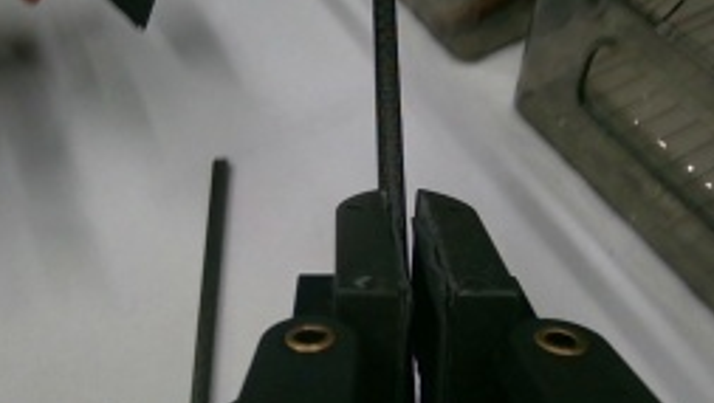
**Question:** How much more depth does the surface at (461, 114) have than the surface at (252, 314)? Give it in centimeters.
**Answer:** My estimate is 4.6 centimetres.

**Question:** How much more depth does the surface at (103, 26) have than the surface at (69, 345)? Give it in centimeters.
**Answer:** My estimate is 9.7 centimetres.

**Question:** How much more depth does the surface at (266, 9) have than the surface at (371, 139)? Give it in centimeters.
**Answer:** My estimate is 5.3 centimetres.

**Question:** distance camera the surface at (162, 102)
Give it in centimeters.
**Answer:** Somewhere near 27.3 centimetres.

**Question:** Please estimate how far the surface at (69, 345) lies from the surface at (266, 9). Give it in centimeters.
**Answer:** That's roughly 18.4 centimetres.

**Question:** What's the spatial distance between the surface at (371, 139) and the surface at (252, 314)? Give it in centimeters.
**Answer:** ~8.7 centimetres

